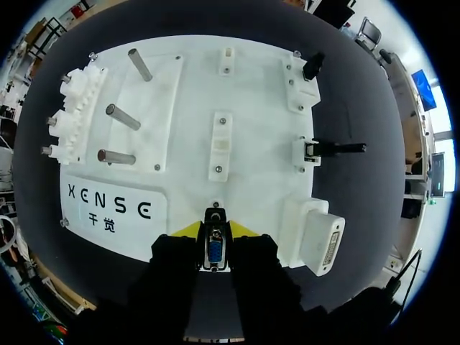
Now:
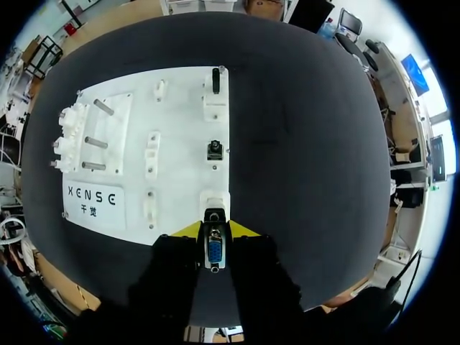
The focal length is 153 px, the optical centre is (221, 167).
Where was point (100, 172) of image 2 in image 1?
[126, 166]
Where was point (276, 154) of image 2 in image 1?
[345, 158]
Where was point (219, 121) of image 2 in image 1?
[304, 114]
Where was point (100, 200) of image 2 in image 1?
[123, 210]
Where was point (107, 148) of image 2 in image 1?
[139, 129]
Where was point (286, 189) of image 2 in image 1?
[349, 195]
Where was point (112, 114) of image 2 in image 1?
[149, 80]
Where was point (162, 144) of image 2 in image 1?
[234, 132]
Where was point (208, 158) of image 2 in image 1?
[305, 158]
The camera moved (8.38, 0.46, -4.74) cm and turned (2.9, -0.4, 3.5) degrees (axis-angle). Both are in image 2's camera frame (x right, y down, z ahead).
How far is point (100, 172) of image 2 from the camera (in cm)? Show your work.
In image 1: (126, 166)
Lens distortion: too large to triangulate
Depth ≈ 16.4 cm
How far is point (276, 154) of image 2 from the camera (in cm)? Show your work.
In image 1: (345, 158)
Lens distortion: too large to triangulate
Depth ≈ 19.3 cm
